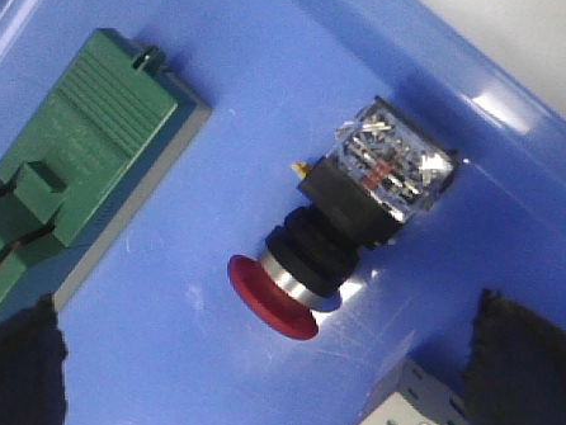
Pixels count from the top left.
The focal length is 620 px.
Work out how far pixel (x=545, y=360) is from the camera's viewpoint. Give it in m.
0.091
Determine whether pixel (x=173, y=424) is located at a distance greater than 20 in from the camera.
no
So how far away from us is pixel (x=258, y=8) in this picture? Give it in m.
0.230
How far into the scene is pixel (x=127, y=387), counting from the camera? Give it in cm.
25.8
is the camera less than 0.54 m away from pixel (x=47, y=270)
yes
